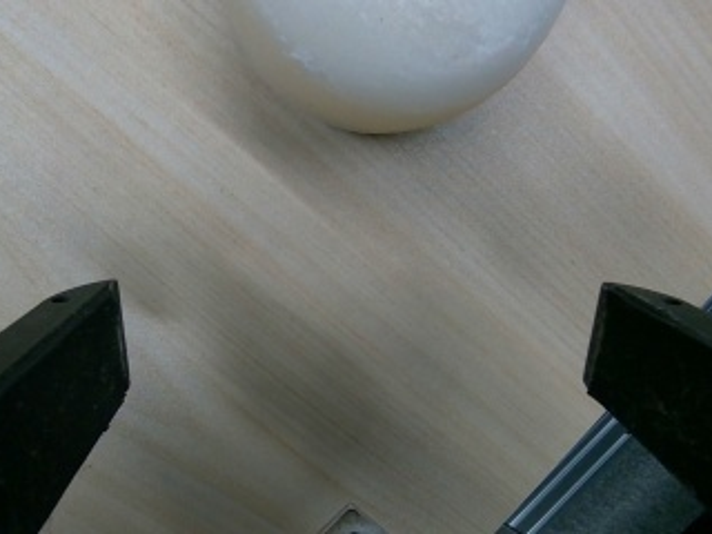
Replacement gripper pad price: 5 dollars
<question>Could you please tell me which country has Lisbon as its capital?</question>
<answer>Portugal</answer>
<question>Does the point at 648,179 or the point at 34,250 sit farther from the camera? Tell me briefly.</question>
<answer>The point at 648,179 is further.</answer>
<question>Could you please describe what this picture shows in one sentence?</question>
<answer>A rounded, whitish object rests on a pale wood-grain surface, with two black gripper fingers at the sides and part of a grey metallic item in the lower right corner.</answer>
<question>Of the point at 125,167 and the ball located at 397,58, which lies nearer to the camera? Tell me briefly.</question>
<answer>The ball located at 397,58.</answer>
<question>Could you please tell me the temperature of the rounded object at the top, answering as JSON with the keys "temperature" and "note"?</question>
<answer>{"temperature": null, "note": "The temperature can't be told from the photo."}</answer>
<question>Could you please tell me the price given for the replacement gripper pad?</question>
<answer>5 dollars</answer>
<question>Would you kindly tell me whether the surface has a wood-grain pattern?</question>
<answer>Yes, it does.</answer>
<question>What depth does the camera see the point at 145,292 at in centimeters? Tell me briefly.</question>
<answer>11.8 cm or so.</answer>
